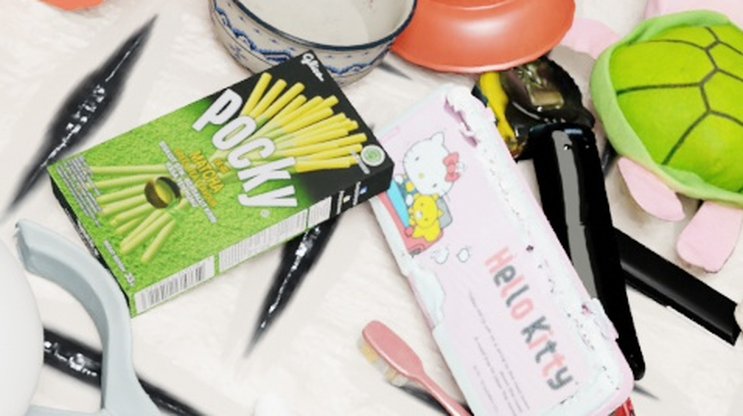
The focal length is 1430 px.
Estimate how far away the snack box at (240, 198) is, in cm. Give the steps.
Opposite edges: (85, 246), (357, 111)
Real span ≈ 15.1 cm
Span in the image = √((357 - 85)² + (246 - 111)²) = 304 px
Distance from the camera = focal length · real span / span in the image = 1430 · 15.1 / 304 = 71.0 cm
